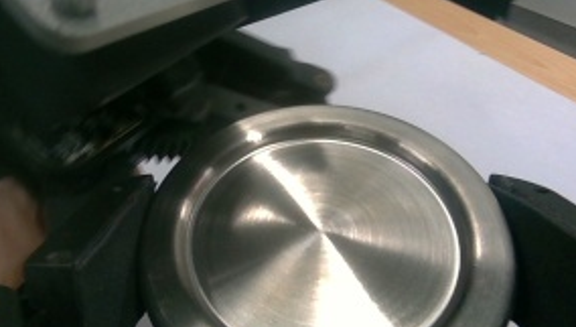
what is distance of point (416, 281) to the camera
Tell me briefly. Point (416, 281) sits about 7.4 centimeters away.
Say whether point (380, 57) sits closer to the lens than point (536, 246) does. True or false? False
Let me know whether point (274, 88) is farther from the camera than 10 centimeters. True or false? True
How far does point (282, 120) lie from the point of view of this shot? Tell me briefly. 9.3 centimeters, roughly.
Depth of point (264, 260) from the viewer? Tell me briefly. 7.6 centimeters.
Need depth of point (248, 244) from the camera. Tell me briefly. The camera is 7.8 centimeters from point (248, 244).
Quick check: how far is point (380, 57) from point (248, 244)? Tell me briefly. My estimate is 40.7 centimeters.
